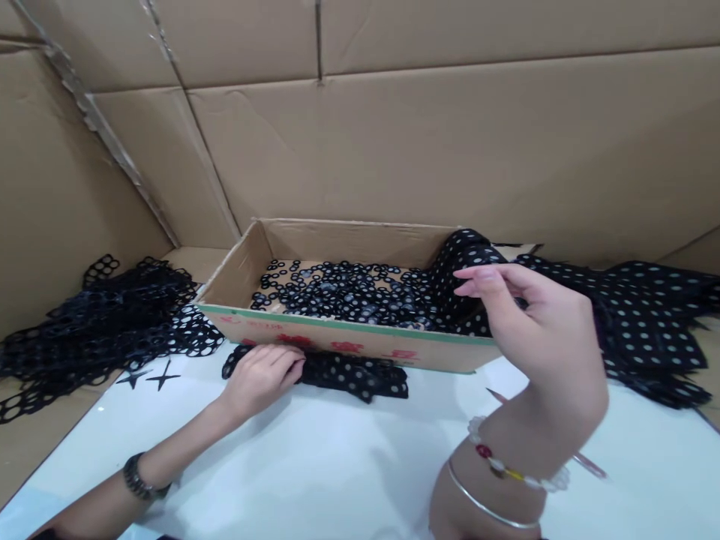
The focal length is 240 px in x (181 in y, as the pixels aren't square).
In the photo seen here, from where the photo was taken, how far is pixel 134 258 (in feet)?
1.538

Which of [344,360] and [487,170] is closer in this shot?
[344,360]

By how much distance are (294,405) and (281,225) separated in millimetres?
418

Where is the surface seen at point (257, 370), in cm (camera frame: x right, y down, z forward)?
(-12.2, 15.9, 26.4)

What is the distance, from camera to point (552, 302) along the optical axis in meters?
0.183

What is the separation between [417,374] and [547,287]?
291 mm

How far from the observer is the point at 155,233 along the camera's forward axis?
1.673ft

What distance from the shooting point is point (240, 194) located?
0.467m

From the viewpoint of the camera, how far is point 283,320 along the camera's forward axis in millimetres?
281

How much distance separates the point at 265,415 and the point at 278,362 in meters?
0.134

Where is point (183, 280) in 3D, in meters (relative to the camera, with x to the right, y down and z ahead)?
(-0.419, 0.034, 0.490)

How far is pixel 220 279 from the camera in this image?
0.336 meters

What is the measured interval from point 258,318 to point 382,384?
22.7 centimetres

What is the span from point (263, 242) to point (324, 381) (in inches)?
14.88

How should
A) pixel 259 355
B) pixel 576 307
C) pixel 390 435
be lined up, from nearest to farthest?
pixel 576 307
pixel 259 355
pixel 390 435

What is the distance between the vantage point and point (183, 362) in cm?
35.3

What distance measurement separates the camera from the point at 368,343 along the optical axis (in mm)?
328

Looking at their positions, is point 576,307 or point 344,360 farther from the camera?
point 344,360

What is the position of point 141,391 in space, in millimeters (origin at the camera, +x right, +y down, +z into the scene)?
(-338, 254, 306)

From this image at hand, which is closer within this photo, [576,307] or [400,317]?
[576,307]

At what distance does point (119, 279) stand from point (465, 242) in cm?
70.4

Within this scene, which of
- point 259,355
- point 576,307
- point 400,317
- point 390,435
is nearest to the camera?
point 576,307

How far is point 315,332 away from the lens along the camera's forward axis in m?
0.314
